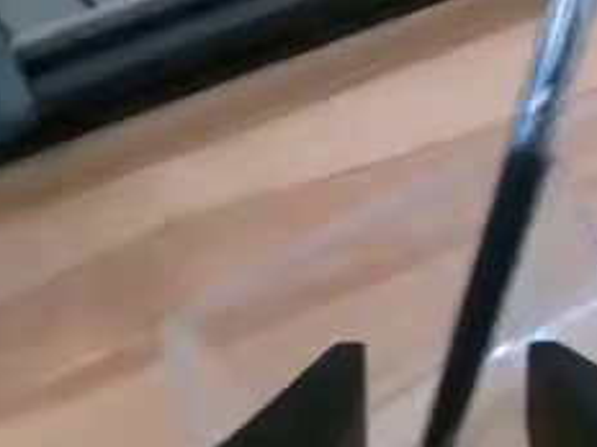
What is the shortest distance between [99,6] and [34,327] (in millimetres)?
84

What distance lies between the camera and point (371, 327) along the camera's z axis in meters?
0.188

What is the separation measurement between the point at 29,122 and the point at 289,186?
64 mm

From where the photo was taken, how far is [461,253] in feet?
0.629

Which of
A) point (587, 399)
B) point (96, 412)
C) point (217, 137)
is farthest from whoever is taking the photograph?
point (217, 137)

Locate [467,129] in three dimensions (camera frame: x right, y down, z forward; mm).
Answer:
(43, -23, 206)

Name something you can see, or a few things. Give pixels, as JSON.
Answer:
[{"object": "brush", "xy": [513, 209]}]

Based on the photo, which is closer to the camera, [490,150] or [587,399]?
[587,399]

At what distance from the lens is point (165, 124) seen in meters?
0.220

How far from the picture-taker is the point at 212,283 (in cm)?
19.9

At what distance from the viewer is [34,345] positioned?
0.198 meters

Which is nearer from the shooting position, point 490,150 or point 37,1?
point 490,150

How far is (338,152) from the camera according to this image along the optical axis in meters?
0.209

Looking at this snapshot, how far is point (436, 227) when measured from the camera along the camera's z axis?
196 millimetres

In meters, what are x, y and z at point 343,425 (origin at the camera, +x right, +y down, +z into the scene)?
(0.005, 0.020, 0.081)

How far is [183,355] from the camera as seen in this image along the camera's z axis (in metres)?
0.192

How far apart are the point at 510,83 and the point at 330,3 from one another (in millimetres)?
51

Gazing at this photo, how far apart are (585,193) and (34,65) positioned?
14.0cm
